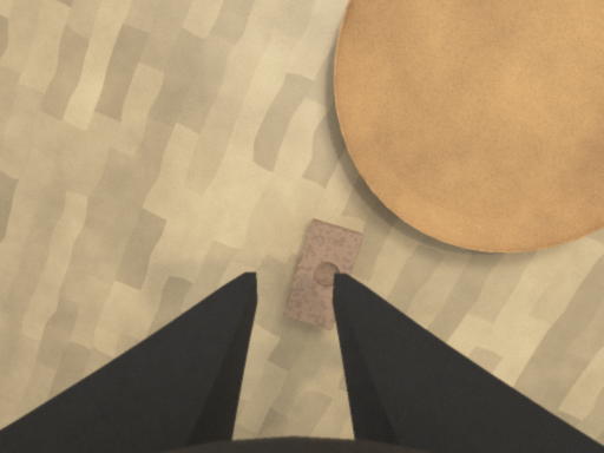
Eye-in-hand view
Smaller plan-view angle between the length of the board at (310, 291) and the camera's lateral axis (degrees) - 73 degrees
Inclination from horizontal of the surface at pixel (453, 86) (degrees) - 0 degrees
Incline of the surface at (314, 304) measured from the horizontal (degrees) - 0 degrees
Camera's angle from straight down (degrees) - 9 degrees
